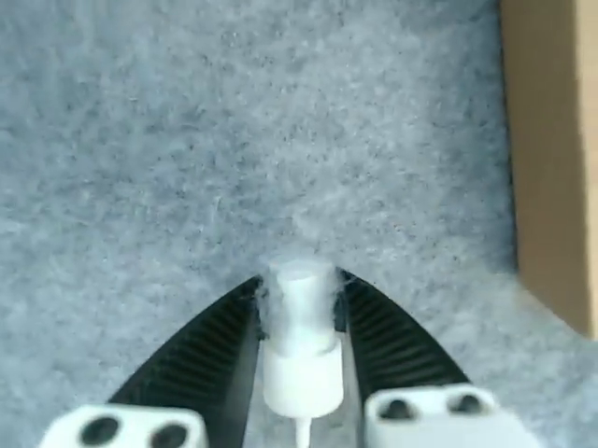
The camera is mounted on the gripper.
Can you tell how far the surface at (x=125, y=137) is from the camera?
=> 13.9 cm
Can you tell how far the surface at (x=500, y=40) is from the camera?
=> 12.8 cm
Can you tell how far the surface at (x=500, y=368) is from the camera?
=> 16.0 cm
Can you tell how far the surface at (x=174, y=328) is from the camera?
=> 15.9 cm
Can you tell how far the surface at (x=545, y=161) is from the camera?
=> 11.5 cm
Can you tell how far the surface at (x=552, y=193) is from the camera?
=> 11.4 cm
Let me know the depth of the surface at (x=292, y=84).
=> 13.3 cm
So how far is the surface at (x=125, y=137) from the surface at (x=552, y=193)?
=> 12.9 cm
